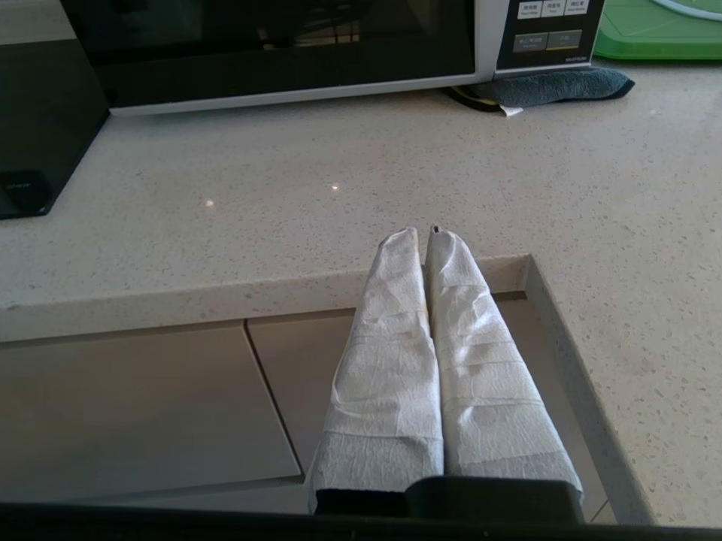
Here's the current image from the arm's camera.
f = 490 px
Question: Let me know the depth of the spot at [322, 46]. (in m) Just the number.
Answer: 0.459

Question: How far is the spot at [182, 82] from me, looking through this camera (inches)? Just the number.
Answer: 18.4

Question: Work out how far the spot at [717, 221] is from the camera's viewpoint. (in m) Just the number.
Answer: 0.347

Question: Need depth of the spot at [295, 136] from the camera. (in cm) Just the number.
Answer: 47.8

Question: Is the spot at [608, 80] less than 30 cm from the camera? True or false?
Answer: False

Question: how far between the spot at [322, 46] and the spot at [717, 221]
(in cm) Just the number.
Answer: 36.8

